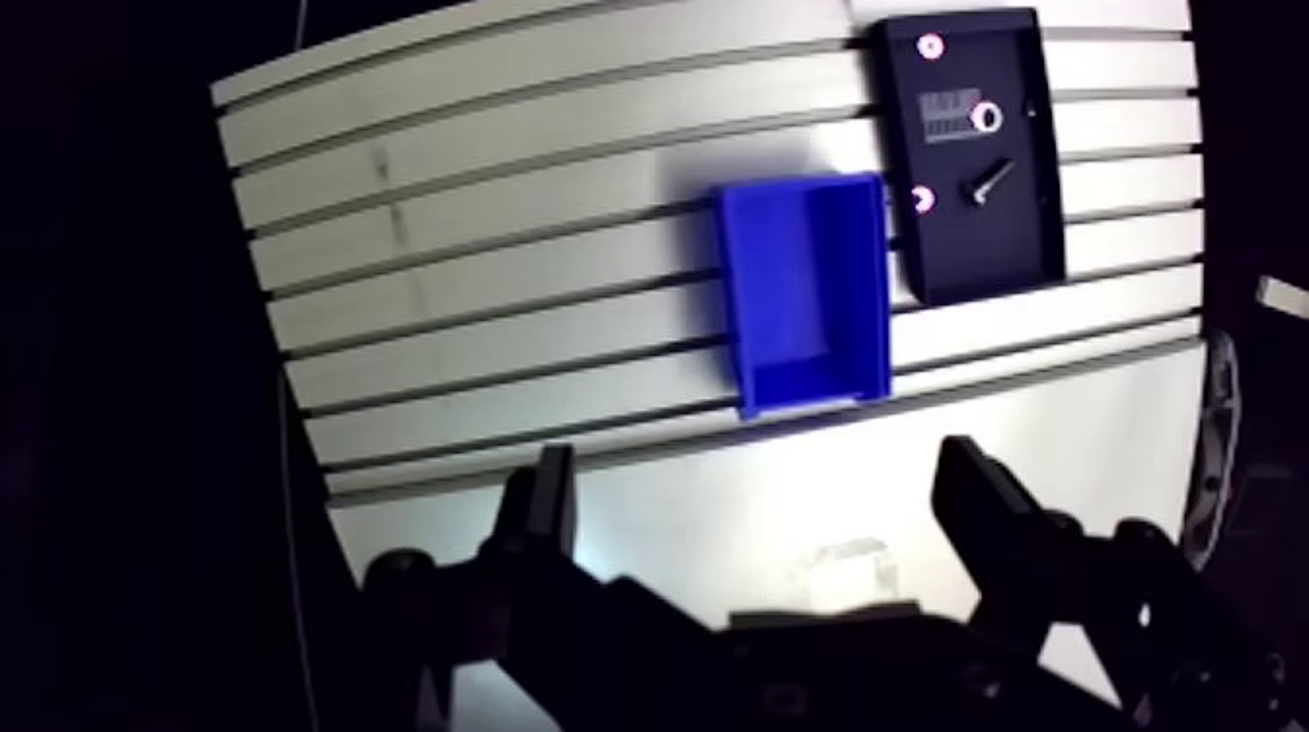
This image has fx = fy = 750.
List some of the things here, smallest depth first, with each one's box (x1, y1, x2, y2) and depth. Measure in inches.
- black tray: [869, 10, 1066, 304]; 18.8 in
- white ring: [970, 99, 1003, 134]; 18.9 in
- metal bolt: [964, 158, 1017, 206]; 19.3 in
- blue plastic bin: [717, 175, 890, 419]; 20.6 in

